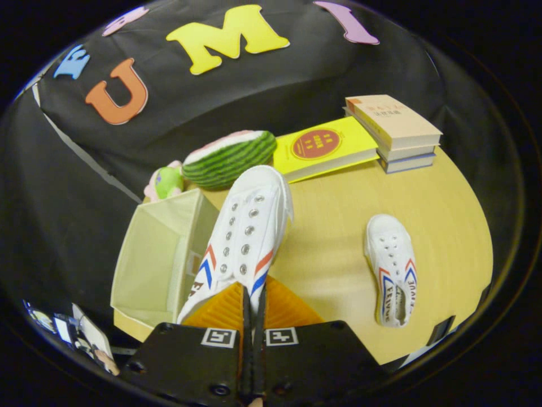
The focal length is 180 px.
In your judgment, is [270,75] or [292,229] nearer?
[292,229]

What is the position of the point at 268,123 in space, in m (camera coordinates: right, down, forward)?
(-0.003, -0.349, 0.633)

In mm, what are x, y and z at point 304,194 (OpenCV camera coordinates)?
(83, -26, 441)

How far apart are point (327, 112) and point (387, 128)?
13.78 inches

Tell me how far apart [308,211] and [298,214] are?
0.02 metres

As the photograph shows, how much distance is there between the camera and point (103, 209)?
646mm

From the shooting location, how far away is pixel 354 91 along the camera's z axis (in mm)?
524

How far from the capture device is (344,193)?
0.41m

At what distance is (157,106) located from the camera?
19.25 inches

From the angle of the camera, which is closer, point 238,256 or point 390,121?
point 238,256

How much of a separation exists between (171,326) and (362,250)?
1.113 ft

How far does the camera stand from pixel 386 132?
0.32 meters

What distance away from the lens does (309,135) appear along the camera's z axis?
493mm

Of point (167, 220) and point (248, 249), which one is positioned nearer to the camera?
point (248, 249)

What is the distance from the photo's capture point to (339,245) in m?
0.33

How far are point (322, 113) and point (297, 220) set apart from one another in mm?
515

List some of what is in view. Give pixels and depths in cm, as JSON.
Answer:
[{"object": "pale yellow-green fabric storage box", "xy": [152, 265], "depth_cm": 33.0}, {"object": "white canvas shoe", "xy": [248, 226], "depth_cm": 15.1}, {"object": "yellow book", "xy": [324, 148], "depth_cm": 43.3}, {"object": "watermelon-slice toy", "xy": [228, 158], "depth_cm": 43.6}, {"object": "wooden table", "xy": [339, 237], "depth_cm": 34.2}]

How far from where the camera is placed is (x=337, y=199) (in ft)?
1.32
